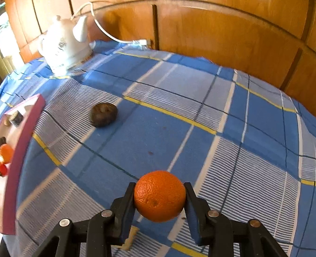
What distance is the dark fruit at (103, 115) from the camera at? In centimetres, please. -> The dark fruit at (103, 115) sits about 19.8 centimetres away.
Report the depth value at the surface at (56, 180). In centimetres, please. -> Approximately 15.4 centimetres.
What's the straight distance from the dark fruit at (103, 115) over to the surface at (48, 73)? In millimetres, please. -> Just about 411 millimetres.
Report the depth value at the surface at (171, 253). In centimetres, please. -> About 10.4 centimetres.
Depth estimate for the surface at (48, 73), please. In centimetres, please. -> About 38.1 centimetres.
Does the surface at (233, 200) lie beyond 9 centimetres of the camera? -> Yes
